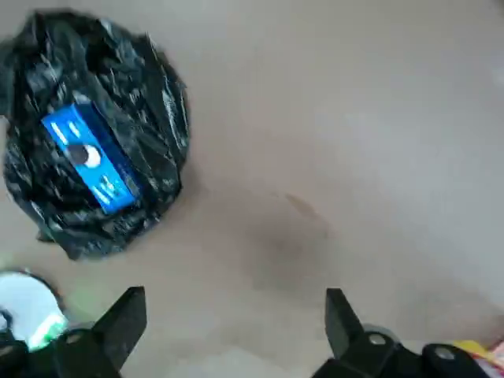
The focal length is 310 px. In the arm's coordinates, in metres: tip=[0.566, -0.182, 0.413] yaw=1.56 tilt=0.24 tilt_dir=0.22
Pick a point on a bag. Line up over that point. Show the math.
Bag: at (153, 101)
Where the gripper would land: (239, 138)
Offset right in the picture ≈ -0.122 m
Offset up in the picture ≈ 0.070 m
Picture right, in the arm's axes = (cos(yaw), sin(yaw)) = (cos(1.56), sin(1.56)) = (0.011, 1.000)
Picture up, in the arm's axes = (-sin(yaw), cos(yaw)) = (-1.000, 0.011)
Move = offset right × picture right + offset up × picture up = -0.122 × (0.011, 1.000) + 0.070 × (-1.000, 0.011) = (-0.071, -0.121) m
Target = tip + move = (0.566, -0.182) + (-0.071, -0.121) = (0.495, -0.303) m
Distance to move = √((-0.071)² + (-0.121)²) = 0.140 m
Lined up already (within 0.02 m)? 0.140 ≥ 0.02, so no
